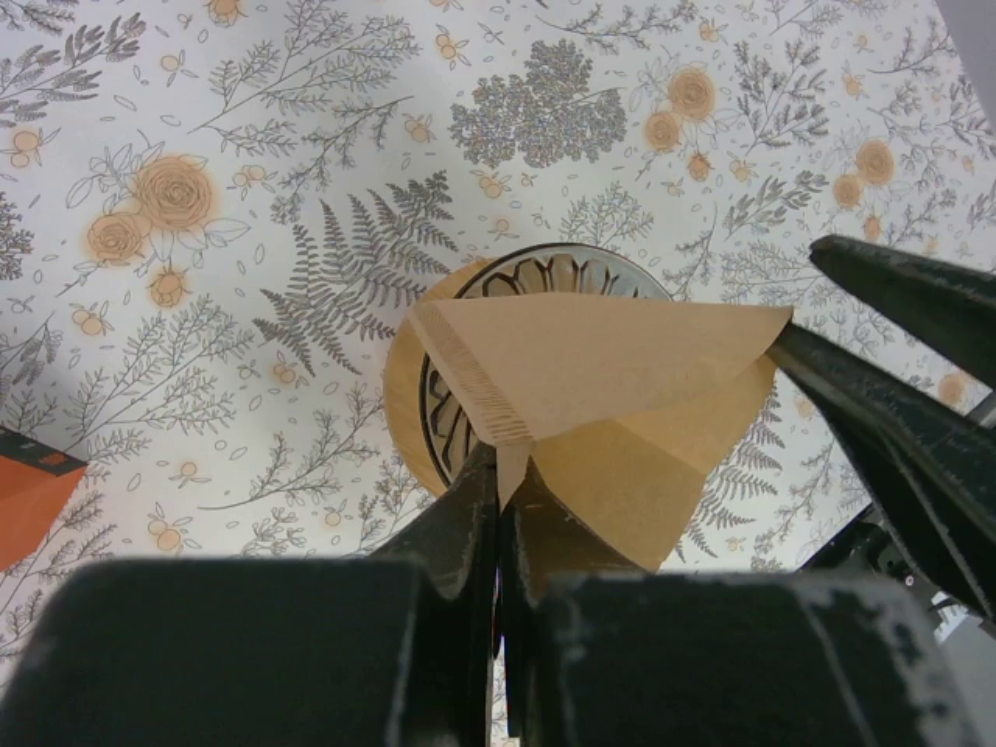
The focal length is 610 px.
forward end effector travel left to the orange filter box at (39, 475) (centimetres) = 7.3
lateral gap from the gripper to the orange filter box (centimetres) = left 22.5
